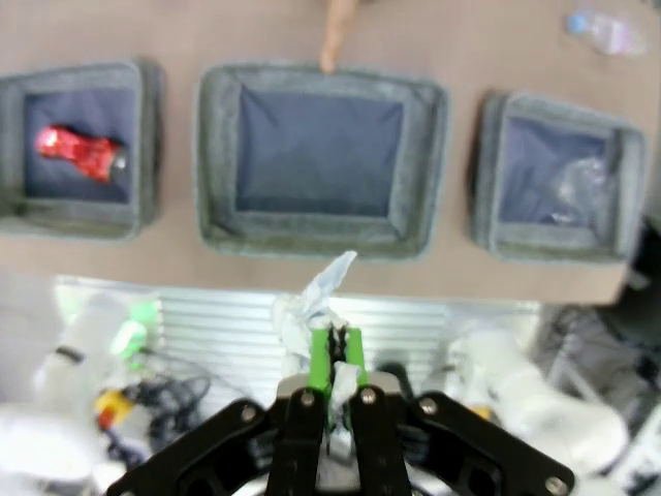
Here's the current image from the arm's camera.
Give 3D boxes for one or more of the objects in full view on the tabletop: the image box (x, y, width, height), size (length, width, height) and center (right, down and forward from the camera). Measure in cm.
- gray fabric bin: [472, 93, 176, 171]; [30.1, 22.6, 8.0]; [34.4, -9.8, 47.8] cm

